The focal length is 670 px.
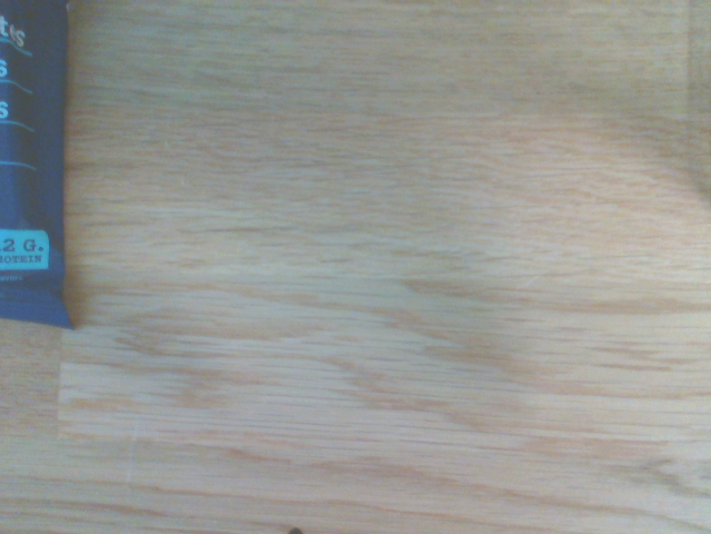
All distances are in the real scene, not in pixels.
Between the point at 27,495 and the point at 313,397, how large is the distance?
9.4 centimetres

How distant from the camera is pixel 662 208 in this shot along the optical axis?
206 mm

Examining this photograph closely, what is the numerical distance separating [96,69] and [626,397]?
189mm

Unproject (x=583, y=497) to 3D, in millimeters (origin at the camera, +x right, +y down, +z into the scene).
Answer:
(68, 71, 205)

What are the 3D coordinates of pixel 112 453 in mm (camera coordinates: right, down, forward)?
(-76, 60, 210)

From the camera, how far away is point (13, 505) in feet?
0.693

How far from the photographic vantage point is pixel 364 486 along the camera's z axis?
207 mm

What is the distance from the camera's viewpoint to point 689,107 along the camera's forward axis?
202mm

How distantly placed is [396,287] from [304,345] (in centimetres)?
3.4

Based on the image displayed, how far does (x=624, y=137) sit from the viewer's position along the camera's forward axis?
206mm

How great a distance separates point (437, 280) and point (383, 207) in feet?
0.092

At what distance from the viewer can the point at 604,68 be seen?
0.664ft

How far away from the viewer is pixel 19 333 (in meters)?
0.212

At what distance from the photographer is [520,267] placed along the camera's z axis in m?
0.207

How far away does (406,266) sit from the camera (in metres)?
0.208

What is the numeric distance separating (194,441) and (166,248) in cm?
6.0

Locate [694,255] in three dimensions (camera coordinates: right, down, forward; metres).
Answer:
(0.102, -0.002, 0.205)

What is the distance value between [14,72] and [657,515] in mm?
233
